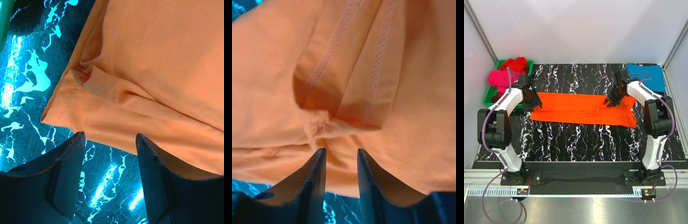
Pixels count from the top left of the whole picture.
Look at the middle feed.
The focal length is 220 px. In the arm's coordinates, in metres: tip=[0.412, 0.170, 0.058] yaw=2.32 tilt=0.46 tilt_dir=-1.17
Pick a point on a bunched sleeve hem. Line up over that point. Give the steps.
Bunched sleeve hem: pixel (353, 71)
Going straight down, the gripper lands at: (352, 135)
Error right in the image ≈ -0.006 m
Error up in the image ≈ 0.042 m
Image right, in the arm's axes = (cos(yaw), sin(yaw)) = (cos(2.32), sin(2.32)) = (-0.681, 0.732)
Image up, in the arm's axes = (-sin(yaw), cos(yaw)) = (-0.732, -0.681)
Move = error right · image right + error up · image up = -0.006 · (-0.681, 0.732) + 0.042 · (-0.732, -0.681) = (-0.027, -0.033) m
Goal = tip + move = (0.412, 0.170) + (-0.027, -0.033) = (0.385, 0.137) m
Length of the move = √((-0.027)² + (-0.033)²) = 0.043 m
Already lined up (within 0.02 m)? 0.043 ≥ 0.02, so no
